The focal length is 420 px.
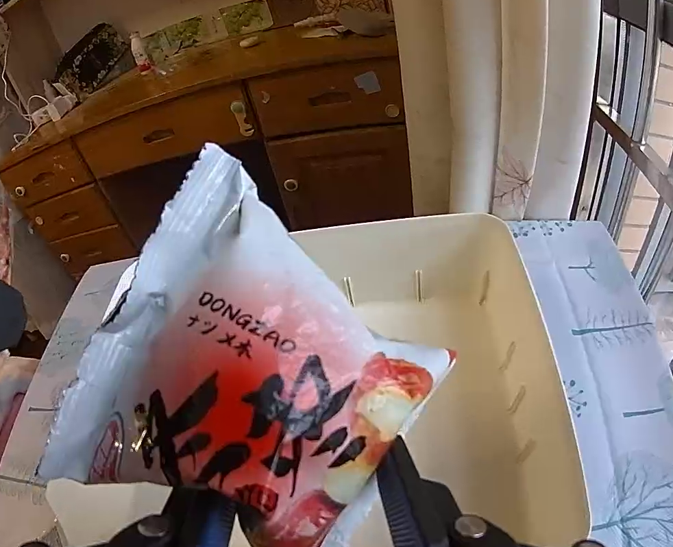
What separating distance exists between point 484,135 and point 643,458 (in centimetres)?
30.9

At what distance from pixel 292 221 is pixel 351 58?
1.489 feet

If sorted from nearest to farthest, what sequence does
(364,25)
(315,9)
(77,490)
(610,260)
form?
1. (77,490)
2. (610,260)
3. (364,25)
4. (315,9)

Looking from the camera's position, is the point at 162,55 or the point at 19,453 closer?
the point at 19,453

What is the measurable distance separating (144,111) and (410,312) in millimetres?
836

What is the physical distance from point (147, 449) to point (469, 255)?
29.7cm

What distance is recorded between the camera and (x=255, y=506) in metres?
0.075

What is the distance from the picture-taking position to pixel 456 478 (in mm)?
248

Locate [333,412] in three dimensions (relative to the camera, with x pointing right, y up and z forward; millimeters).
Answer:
(0, -29, 84)

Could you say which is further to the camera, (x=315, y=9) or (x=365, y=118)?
(x=315, y=9)

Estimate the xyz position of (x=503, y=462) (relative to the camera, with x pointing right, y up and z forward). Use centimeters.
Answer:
(11.6, -12.3, 24.8)

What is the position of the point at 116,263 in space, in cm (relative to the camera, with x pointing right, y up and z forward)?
(-28.9, 2.1, 50.3)

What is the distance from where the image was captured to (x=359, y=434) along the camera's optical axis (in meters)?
0.086

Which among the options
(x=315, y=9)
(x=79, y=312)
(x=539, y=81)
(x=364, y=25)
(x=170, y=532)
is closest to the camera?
(x=170, y=532)

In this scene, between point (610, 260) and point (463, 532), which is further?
point (610, 260)

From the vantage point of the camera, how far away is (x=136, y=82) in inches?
39.68

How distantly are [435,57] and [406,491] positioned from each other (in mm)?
384

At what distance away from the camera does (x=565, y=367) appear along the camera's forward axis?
0.299m

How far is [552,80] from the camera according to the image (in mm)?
290

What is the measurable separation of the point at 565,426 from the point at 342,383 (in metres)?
0.165

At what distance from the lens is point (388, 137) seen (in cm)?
88.7

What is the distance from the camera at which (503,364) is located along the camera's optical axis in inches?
11.46

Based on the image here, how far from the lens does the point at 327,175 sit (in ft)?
3.191
